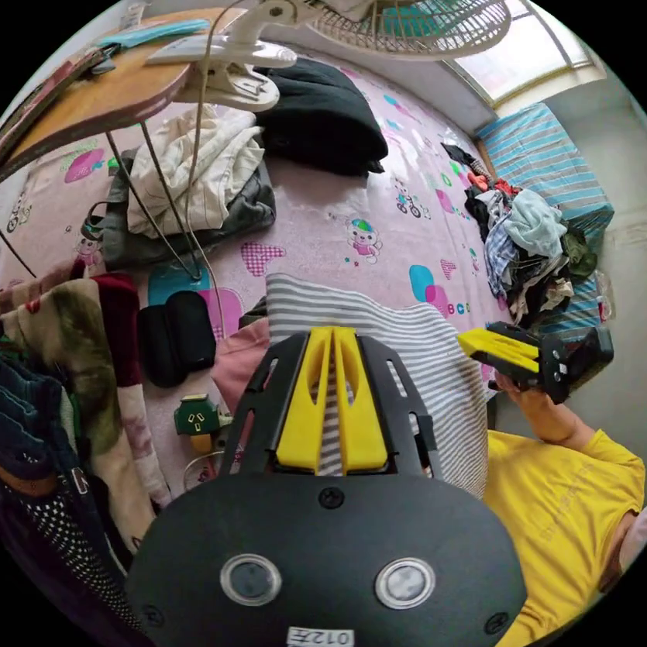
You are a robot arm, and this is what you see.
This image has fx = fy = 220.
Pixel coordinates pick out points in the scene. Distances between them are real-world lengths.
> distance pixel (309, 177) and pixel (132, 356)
648 mm.
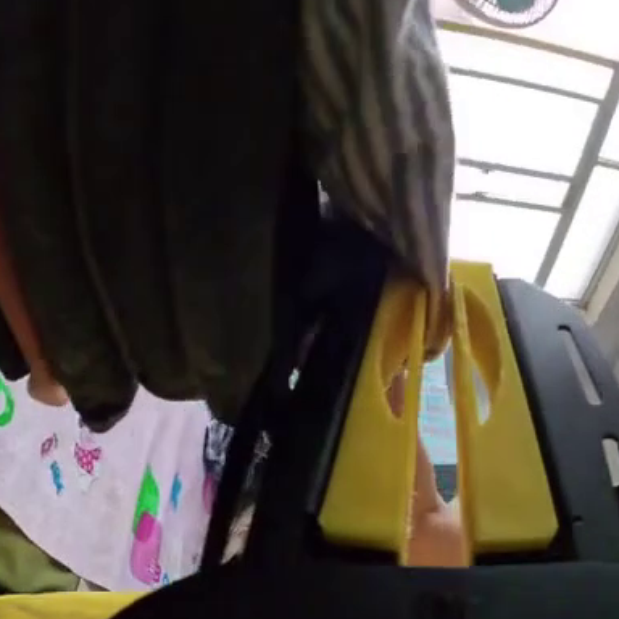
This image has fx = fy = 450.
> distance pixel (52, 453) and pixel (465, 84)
2442 mm.
